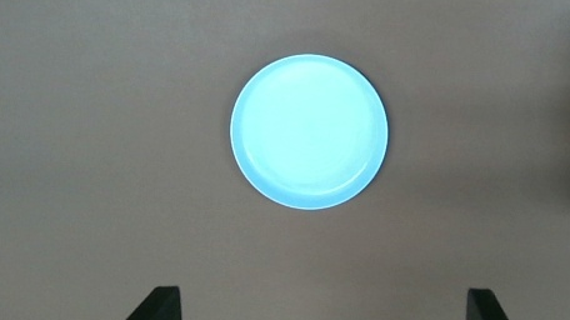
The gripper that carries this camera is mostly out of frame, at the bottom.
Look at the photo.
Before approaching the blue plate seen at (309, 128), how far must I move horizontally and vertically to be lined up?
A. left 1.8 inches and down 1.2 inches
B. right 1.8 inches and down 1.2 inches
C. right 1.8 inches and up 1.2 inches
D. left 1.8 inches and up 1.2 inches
D. left 1.8 inches and up 1.2 inches
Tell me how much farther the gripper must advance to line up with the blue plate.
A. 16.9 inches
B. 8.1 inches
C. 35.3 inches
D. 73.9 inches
A. 16.9 inches
